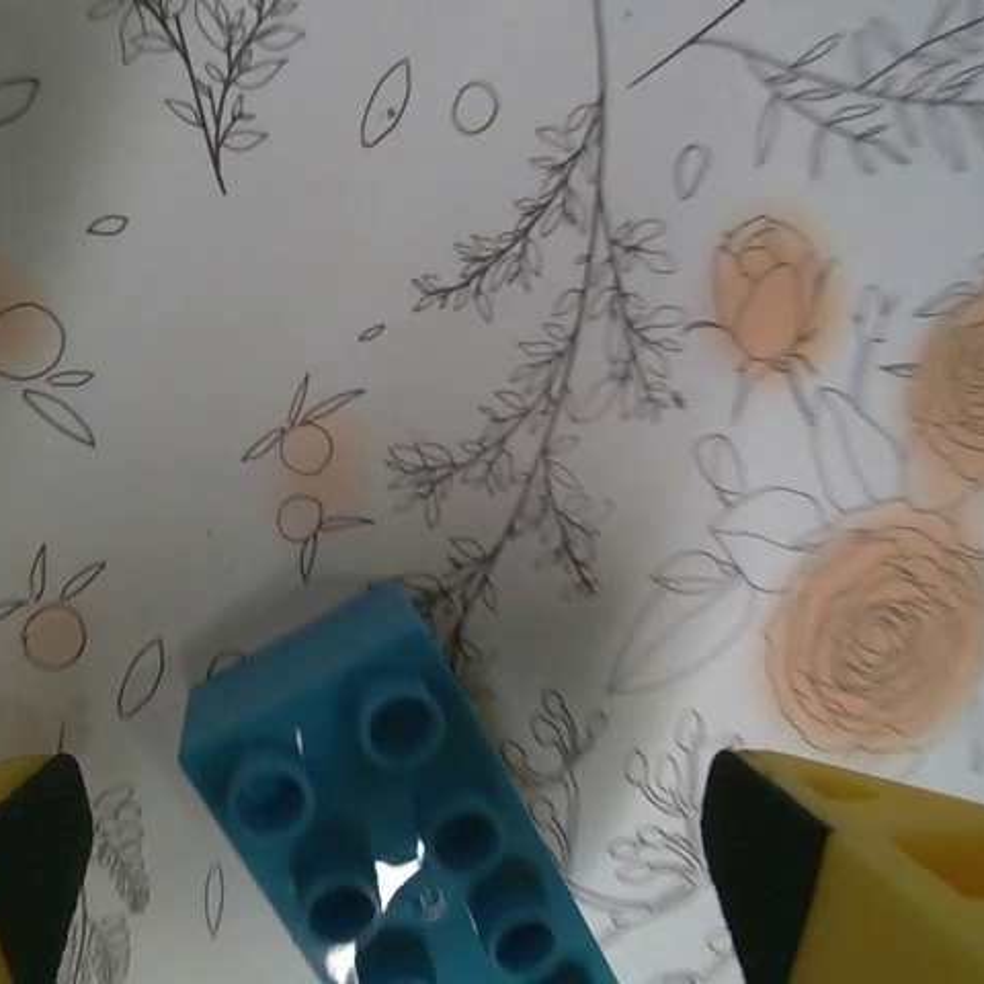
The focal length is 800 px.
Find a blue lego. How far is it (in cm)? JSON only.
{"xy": [345, 767], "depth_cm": 9.1}
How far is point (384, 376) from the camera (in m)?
0.103
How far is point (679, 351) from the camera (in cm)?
10.9
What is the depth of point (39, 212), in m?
0.094
